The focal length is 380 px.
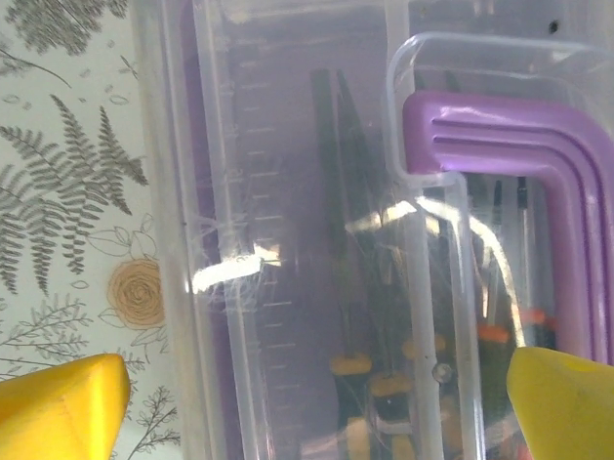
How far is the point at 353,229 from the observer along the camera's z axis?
20.2cm

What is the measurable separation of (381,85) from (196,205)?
0.118m

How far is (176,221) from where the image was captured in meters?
0.212

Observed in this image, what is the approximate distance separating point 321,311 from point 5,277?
7.12 inches

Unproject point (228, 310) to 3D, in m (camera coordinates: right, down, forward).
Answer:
(-0.043, 0.044, 0.210)

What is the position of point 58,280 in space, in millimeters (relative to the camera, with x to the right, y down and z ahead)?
(-142, 29, 216)

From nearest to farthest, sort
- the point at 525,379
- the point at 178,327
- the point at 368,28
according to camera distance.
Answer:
1. the point at 525,379
2. the point at 368,28
3. the point at 178,327

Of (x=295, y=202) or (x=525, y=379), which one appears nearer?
(x=525, y=379)

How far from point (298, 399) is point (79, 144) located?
0.186 metres

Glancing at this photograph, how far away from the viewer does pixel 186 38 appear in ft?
0.677

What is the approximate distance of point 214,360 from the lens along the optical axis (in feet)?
0.690

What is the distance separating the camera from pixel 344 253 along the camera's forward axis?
20.4 cm

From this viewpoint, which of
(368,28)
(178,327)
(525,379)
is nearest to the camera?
(525,379)

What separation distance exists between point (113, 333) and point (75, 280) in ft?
0.121

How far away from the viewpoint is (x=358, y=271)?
0.663 feet

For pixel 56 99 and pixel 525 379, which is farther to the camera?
pixel 56 99

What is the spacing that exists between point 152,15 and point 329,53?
3.94 inches

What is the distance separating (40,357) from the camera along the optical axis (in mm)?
219

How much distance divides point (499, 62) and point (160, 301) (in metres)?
0.226

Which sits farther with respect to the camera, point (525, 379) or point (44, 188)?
point (44, 188)

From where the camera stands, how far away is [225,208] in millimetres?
206

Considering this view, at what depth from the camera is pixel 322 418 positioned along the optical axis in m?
0.205

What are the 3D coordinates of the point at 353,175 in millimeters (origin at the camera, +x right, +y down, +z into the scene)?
(25, -29, 200)
